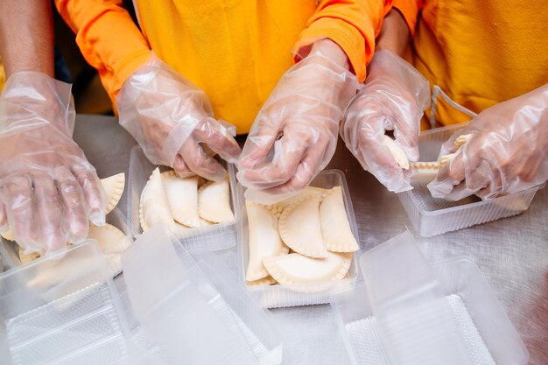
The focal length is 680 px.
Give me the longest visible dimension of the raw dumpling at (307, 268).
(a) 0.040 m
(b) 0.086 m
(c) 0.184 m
b
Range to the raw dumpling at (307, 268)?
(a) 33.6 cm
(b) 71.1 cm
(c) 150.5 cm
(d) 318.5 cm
b
